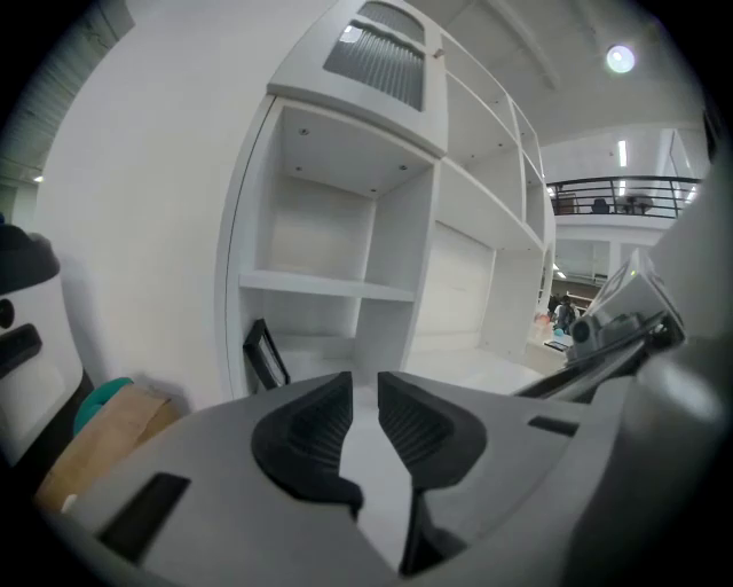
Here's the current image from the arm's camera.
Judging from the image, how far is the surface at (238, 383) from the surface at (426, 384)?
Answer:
0.262 metres.
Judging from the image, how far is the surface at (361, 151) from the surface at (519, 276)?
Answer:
0.838 metres.
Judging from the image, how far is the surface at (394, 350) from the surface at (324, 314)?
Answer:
0.243 metres.
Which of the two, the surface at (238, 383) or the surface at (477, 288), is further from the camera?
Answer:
The surface at (477, 288).
